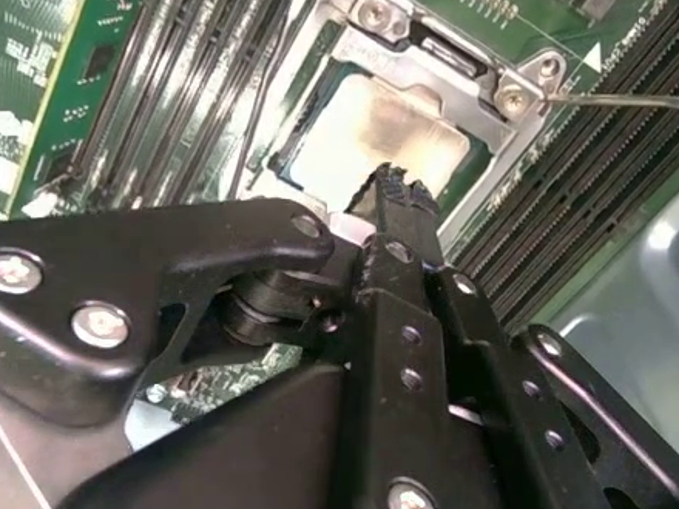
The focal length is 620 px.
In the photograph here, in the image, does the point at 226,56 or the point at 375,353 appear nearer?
the point at 375,353

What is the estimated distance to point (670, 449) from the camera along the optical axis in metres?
0.103

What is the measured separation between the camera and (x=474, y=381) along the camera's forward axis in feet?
0.320

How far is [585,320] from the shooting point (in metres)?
0.211

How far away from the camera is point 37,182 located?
0.166m

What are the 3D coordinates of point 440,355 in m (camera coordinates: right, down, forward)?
(0.015, 0.015, 0.092)

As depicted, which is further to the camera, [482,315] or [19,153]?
[19,153]

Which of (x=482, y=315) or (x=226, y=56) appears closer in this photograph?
(x=482, y=315)

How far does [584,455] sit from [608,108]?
0.412 feet

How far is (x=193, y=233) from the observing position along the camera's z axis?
94 millimetres

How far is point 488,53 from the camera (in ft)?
0.553

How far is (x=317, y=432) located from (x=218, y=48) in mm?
127

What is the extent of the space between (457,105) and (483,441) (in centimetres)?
10.9

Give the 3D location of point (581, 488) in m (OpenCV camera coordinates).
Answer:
(0.031, 0.030, 0.077)

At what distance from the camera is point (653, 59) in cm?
16.9

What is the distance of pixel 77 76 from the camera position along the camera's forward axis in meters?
0.152
